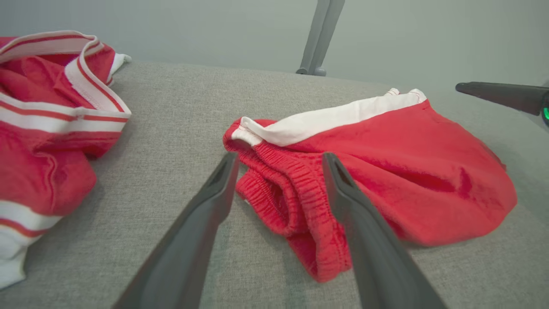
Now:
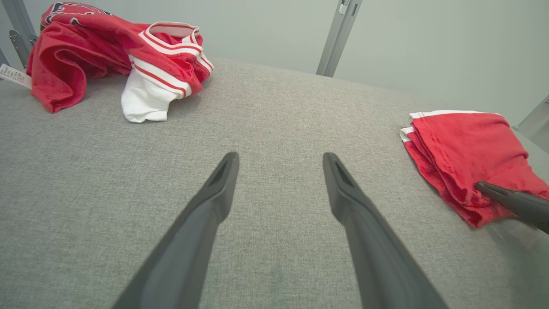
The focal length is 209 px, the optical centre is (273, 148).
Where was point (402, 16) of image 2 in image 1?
out of view
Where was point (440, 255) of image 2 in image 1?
out of view
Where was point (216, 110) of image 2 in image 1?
[129, 221]
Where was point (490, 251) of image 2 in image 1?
out of view
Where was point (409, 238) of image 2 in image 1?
out of view
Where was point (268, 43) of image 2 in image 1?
[238, 30]
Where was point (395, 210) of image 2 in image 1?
out of view
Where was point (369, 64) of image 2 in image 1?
[363, 50]
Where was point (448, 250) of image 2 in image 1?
out of view
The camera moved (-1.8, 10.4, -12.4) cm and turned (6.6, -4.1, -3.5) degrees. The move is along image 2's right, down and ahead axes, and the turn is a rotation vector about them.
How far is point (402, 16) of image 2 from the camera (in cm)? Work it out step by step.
Match in image 1: out of view, so can't triangulate
Depth by eye ≈ 66.3 cm
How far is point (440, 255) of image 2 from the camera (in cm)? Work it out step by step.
Match in image 1: out of view, so can't triangulate
Depth by eye ≈ 18.3 cm
